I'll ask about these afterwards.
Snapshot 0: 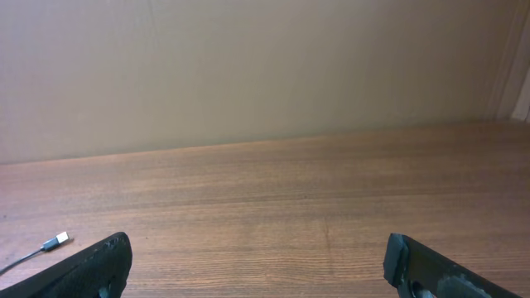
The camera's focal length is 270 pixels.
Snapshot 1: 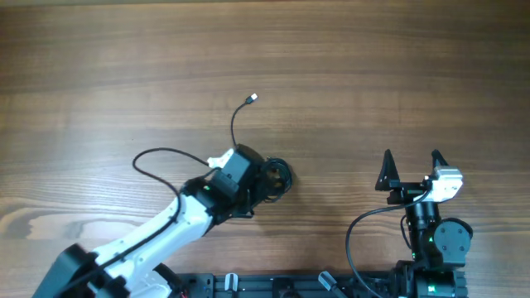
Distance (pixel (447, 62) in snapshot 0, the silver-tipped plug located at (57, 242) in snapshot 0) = 77.2 centimeters.
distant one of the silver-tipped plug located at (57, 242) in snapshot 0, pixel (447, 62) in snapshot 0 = Pixel (447, 62) in snapshot 0.
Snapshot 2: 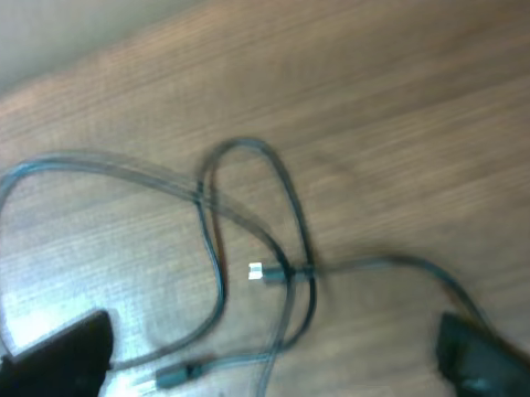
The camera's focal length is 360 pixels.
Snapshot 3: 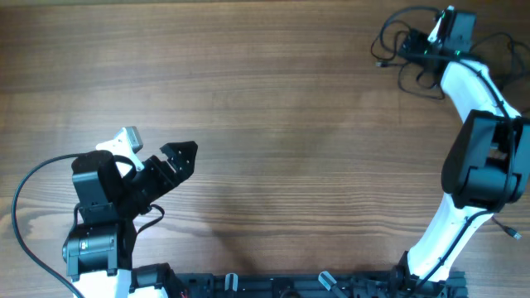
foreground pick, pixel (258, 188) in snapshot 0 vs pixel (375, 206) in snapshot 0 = Pixel (375, 206) in snapshot 0.
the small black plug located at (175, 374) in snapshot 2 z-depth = 17.4 centimeters.
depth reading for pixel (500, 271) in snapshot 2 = 15.7 centimeters.
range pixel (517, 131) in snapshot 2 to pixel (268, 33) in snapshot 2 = 14.9 centimeters.
